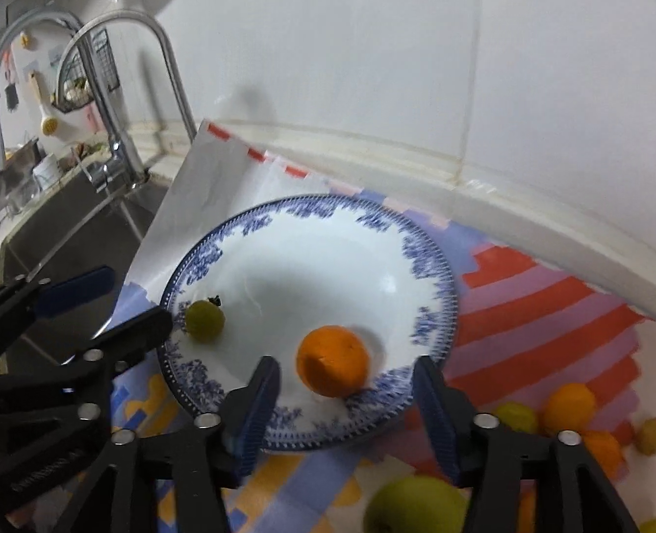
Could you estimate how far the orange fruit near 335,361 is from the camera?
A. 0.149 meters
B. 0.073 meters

A.

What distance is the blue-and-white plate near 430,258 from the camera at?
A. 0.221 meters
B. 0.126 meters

A.

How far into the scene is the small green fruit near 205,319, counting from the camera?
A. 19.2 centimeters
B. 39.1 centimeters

A.

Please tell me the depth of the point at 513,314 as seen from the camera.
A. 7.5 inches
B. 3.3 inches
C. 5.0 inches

A.

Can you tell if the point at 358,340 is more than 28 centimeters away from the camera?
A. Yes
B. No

B.

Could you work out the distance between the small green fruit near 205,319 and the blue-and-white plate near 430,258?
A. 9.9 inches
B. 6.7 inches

B.

